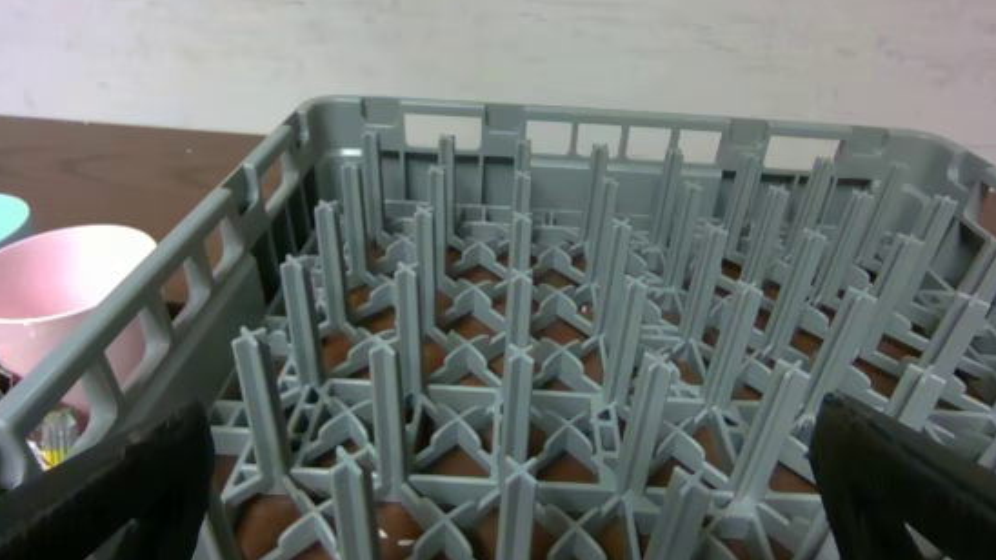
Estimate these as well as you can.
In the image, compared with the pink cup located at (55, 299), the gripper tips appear lower.
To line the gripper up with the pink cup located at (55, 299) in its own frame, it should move 9.0 in left and 3.1 in down.
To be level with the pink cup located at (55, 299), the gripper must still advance 6.9 in.
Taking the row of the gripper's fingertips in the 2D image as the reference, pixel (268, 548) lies below it.
